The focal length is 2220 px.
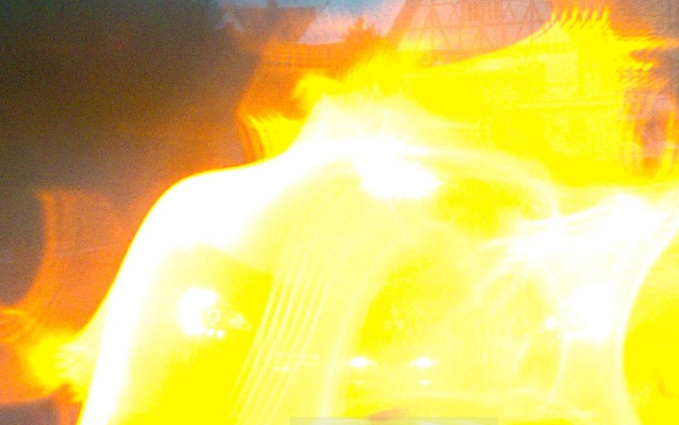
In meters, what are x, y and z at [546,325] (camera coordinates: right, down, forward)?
(0.68, 0.37, 7.27)

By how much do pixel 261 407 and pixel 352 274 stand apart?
53 cm

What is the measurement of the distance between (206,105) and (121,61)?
1781 millimetres

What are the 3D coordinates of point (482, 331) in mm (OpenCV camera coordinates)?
(469, 387, 7257)

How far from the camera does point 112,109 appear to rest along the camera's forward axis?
3379cm

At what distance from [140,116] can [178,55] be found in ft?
4.68

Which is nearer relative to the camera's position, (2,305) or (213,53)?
(2,305)

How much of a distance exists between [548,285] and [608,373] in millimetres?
353

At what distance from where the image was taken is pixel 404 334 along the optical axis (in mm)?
7243

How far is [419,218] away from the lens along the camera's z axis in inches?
290

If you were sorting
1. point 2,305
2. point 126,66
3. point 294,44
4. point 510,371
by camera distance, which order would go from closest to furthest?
1. point 510,371
2. point 2,305
3. point 126,66
4. point 294,44

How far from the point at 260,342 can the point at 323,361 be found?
0.22 meters

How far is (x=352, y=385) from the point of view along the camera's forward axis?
285 inches

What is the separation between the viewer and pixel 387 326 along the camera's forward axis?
7.26 m

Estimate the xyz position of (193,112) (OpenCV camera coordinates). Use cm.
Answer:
(-232, -158, 3520)

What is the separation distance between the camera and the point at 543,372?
727 centimetres

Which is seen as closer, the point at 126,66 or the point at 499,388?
the point at 499,388

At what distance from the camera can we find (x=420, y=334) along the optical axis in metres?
7.26

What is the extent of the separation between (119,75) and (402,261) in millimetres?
27009

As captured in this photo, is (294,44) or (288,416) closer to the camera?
(288,416)

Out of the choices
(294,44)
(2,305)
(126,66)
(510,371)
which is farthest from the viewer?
(294,44)

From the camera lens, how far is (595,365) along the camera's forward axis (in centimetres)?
725

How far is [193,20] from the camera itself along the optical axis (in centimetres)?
3577
